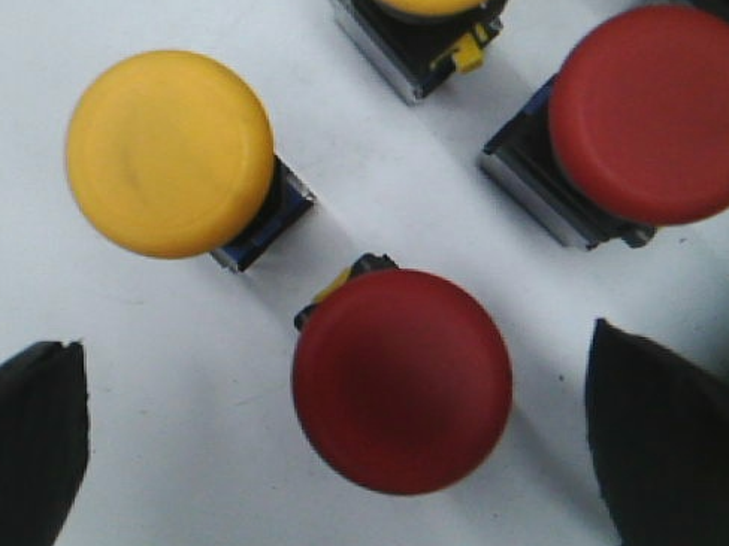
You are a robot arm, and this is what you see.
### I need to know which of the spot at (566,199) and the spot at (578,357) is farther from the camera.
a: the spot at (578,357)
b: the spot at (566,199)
a

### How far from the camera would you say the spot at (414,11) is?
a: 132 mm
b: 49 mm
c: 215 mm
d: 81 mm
a

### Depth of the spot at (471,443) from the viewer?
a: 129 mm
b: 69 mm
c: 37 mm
a

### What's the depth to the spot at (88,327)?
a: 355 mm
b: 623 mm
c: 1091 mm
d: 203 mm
d

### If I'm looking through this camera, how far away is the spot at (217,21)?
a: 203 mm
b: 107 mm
a

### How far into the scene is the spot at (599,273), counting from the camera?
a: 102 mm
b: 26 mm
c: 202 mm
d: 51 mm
c

